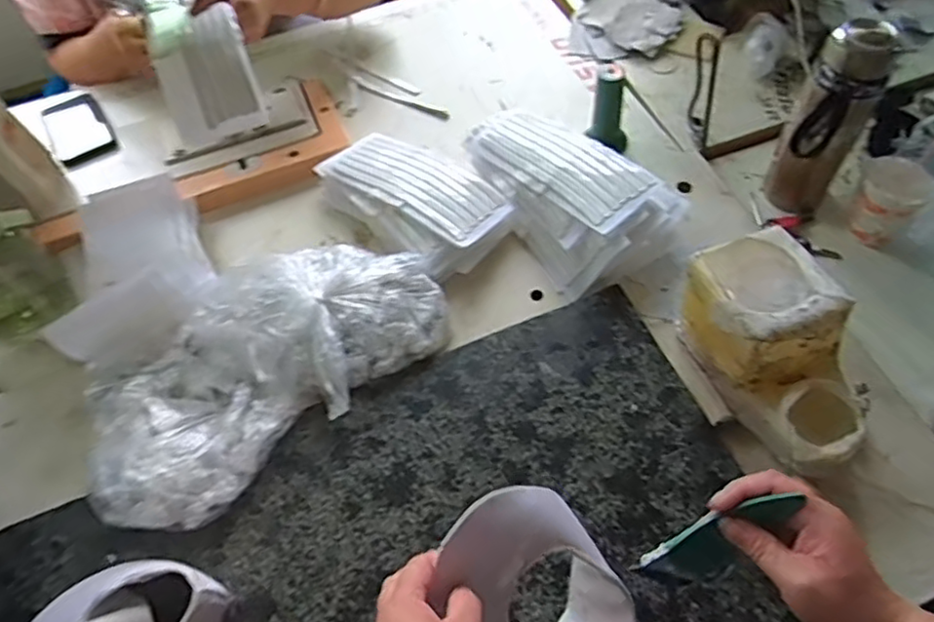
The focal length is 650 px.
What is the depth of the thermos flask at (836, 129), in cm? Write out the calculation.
Opposite edges: (877, 19), (783, 211)
Real span ≈ 24.8 cm
Span in the image = √((877 - 783)² + (211 - 19)²) = 214 px
Distance = focal length × real span / span in the image = 650 × 24.8 / 214 = 75.3 cm
